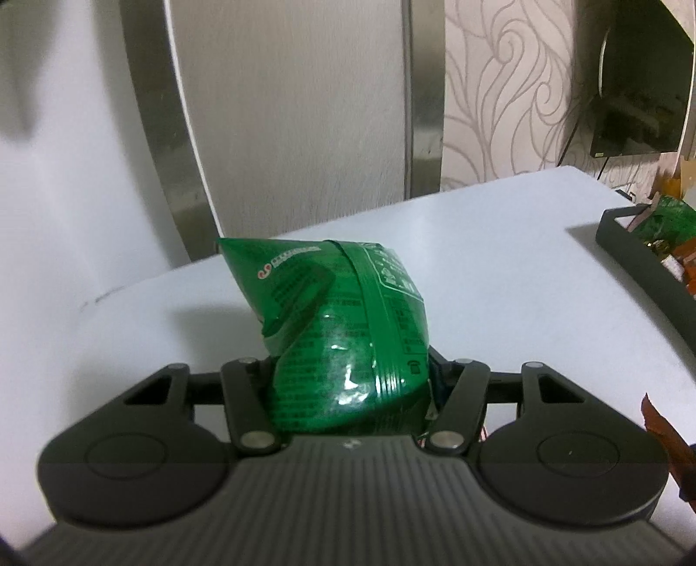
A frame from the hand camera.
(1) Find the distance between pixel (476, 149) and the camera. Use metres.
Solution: 0.533 m
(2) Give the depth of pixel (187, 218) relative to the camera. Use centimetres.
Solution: 36.1 cm
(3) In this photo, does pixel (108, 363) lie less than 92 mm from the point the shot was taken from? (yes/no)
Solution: no
